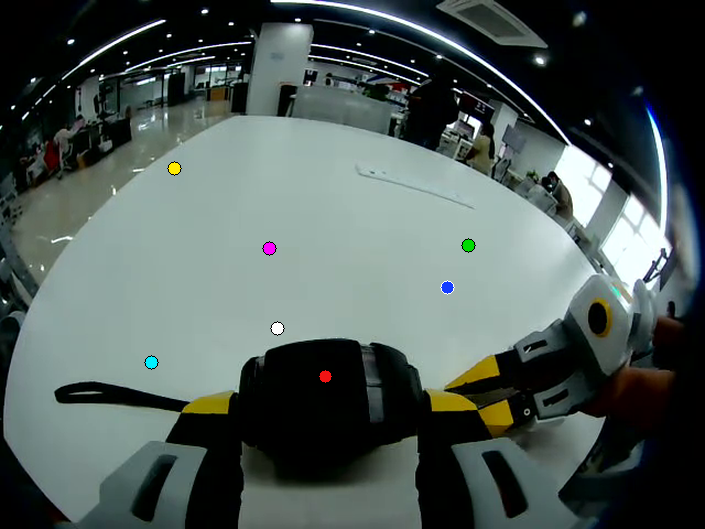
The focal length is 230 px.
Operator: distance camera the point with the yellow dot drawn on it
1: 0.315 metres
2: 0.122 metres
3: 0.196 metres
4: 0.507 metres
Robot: 1: 0.315 metres
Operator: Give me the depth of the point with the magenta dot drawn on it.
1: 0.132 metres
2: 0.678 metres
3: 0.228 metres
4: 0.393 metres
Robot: 3: 0.228 metres
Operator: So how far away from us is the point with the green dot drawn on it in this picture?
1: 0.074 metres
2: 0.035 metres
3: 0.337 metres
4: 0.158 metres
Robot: 3: 0.337 metres
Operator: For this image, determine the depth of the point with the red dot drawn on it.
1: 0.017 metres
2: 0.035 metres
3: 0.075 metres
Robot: 3: 0.075 metres
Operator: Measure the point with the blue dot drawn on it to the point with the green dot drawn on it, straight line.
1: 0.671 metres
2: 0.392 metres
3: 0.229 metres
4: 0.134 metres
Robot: 4: 0.134 metres
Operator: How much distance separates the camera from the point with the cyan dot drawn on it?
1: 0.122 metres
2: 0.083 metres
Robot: 1: 0.122 metres
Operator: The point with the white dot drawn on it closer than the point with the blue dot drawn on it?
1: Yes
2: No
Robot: 1: Yes
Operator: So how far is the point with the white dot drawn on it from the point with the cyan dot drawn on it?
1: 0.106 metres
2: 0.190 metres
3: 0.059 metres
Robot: 1: 0.106 metres
